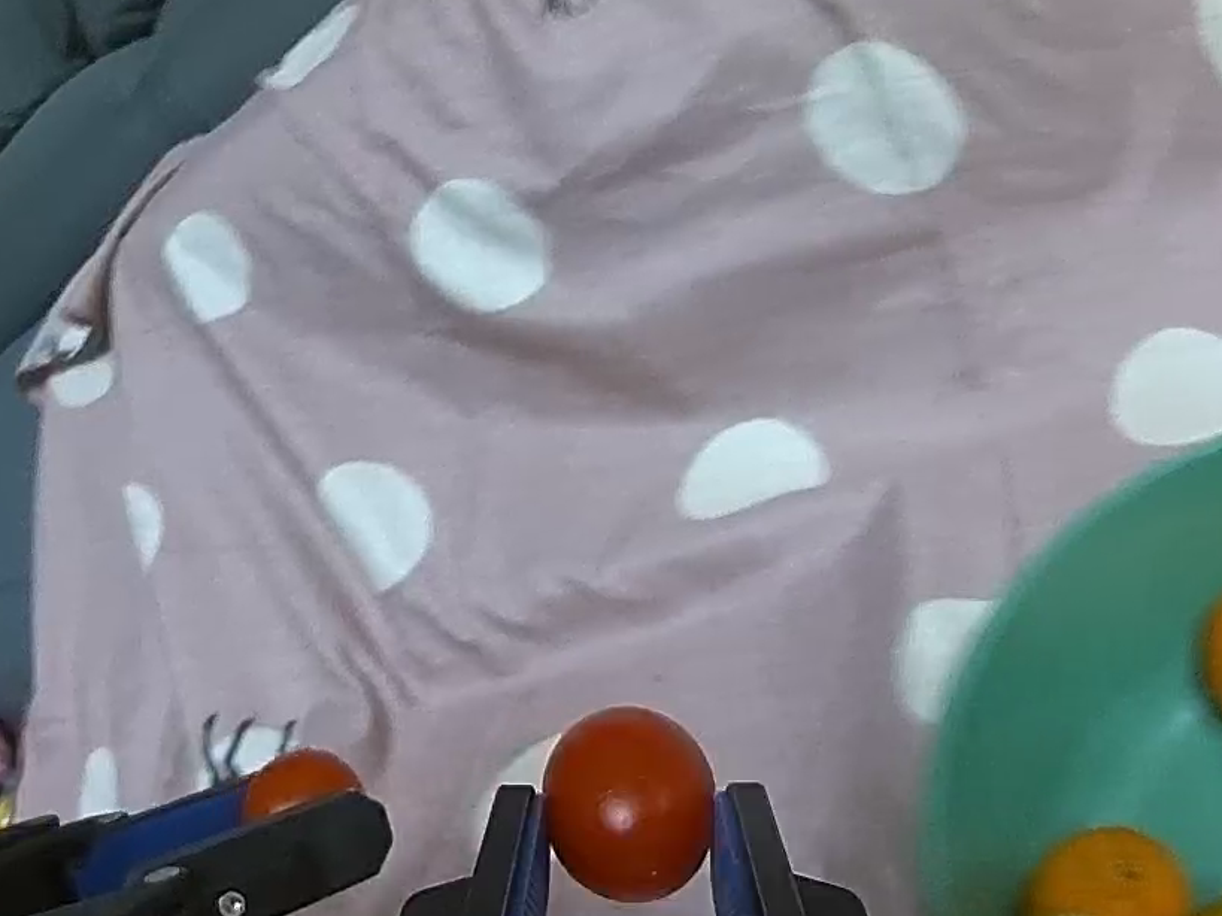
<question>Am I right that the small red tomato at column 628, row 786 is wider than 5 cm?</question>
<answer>no</answer>
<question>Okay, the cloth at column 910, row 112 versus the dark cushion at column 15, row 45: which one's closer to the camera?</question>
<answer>cloth</answer>
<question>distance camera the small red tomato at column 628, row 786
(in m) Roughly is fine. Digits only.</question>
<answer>0.12</answer>
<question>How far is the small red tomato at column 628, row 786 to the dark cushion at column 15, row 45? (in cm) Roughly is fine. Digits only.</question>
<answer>102</answer>
